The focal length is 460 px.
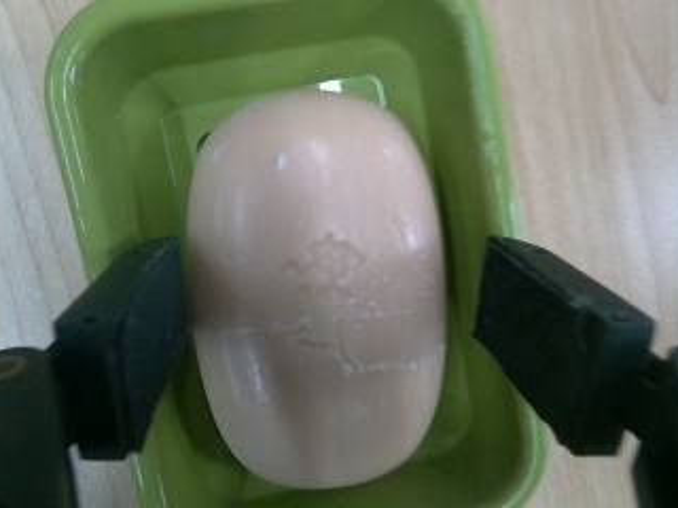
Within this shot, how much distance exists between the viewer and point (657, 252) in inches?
5.84

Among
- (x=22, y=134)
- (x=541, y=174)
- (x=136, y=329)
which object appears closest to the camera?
(x=136, y=329)

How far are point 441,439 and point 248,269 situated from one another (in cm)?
7.9

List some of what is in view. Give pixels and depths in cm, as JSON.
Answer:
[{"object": "soap", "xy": [314, 286], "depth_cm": 7.8}, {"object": "green dish", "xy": [85, 128], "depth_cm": 9.1}]

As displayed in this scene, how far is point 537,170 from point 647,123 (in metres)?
0.038

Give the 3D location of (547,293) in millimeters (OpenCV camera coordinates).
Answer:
(33, 6, 76)

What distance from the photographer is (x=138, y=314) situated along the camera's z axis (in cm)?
6.7

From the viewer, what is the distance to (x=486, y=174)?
0.349 feet

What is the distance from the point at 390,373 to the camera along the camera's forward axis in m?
0.083

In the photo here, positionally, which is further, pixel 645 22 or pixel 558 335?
pixel 645 22

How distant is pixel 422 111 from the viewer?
121 millimetres

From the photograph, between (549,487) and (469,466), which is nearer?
(469,466)

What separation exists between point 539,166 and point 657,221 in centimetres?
4.2

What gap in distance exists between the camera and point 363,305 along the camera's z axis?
0.261 feet

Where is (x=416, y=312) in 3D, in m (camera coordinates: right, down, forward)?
(0.014, 0.010, 0.083)

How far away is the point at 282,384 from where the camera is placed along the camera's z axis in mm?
81

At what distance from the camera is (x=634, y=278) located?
14.8 centimetres
